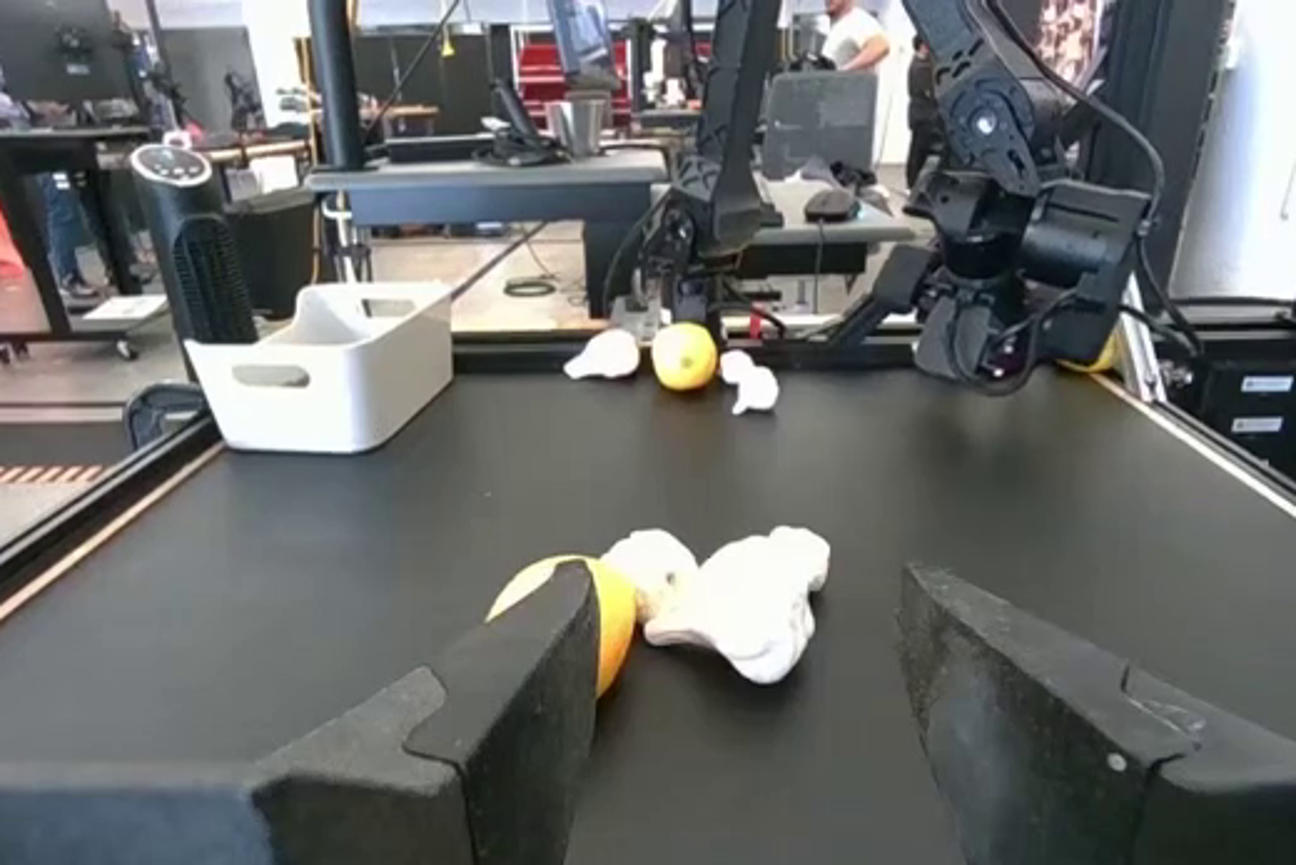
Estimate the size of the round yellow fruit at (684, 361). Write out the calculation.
Physical span ~ 5.8 cm
Opposite edges: (684, 322), (684, 390)
Span in pixels = 390 - 322 = 68 px
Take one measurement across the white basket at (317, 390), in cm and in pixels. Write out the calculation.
Physical span ~ 19.8 cm
Opposite edges: (199, 373), (450, 365)
Span in pixels = sqrt((450 - 199)**2 + (373 - 365)**2) = 251 px
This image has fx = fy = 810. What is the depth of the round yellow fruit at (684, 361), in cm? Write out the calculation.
Depth = focal length * physical span / span in pixels = 810 * 5.8 / 68 = 69.1 cm
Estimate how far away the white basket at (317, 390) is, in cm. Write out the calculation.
Depth = focal length * physical span / span in pixels = 810 * 19.8 / 251 = 63.9 cm
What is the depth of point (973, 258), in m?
0.56
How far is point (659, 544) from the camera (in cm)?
38.6
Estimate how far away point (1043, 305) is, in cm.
59.8
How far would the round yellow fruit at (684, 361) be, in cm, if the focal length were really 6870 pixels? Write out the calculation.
Depth = focal length * physical span / span in pixels = 6870 * 5.8 / 68 = 586.0 cm
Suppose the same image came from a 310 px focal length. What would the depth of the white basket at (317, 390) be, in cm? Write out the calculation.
Depth = focal length * physical span / span in pixels = 310 * 19.8 / 251 = 24.5 cm
